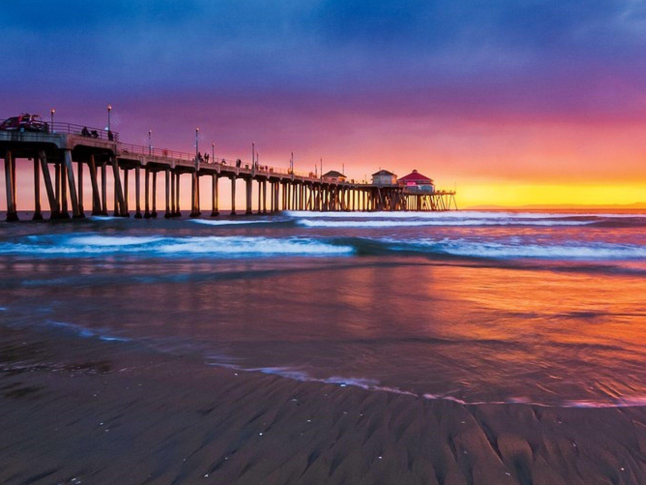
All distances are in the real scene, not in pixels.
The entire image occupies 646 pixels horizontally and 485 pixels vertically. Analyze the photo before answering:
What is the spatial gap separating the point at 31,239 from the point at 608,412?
82.7ft

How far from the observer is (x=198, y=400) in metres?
3.77

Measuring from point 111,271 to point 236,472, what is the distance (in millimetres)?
10984

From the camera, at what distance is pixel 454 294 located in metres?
9.10

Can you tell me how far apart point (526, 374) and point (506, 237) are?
23.9m

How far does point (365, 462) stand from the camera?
9.04ft

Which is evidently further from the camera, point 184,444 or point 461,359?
point 461,359

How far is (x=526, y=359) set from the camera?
492 cm

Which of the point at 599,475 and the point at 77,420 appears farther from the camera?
the point at 77,420

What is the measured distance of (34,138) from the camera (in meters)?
36.2

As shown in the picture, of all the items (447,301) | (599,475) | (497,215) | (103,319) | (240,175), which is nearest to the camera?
(599,475)

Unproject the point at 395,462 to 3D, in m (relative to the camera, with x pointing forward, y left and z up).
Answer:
(2.75, -0.36, -1.08)

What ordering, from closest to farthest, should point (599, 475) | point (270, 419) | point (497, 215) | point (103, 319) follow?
point (599, 475), point (270, 419), point (103, 319), point (497, 215)

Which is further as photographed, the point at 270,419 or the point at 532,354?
the point at 532,354

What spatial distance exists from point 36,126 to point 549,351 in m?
39.7

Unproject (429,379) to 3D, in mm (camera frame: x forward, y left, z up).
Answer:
(4251, -795, -1027)

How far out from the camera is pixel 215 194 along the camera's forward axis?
65.4m

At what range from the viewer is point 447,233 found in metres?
30.4

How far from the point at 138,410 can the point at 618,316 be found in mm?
5965

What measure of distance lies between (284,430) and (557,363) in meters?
2.70

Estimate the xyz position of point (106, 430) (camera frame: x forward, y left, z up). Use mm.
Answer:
(3215, 1213, -1063)

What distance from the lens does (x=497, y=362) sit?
4773 mm

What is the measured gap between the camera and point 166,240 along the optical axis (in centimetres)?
2450
